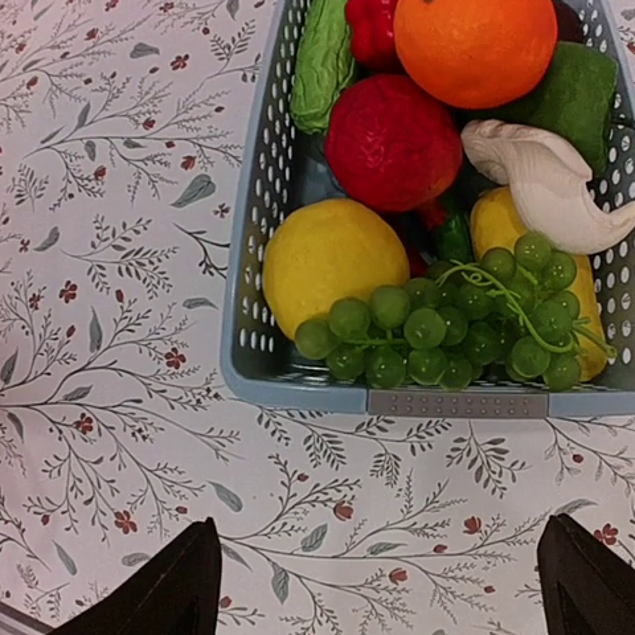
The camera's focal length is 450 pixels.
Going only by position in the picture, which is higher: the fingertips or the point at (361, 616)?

the fingertips

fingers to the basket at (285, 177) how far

around 22.0 centimeters

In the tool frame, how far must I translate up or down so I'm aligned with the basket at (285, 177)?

up by 5.1 centimeters

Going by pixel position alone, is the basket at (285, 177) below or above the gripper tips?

above

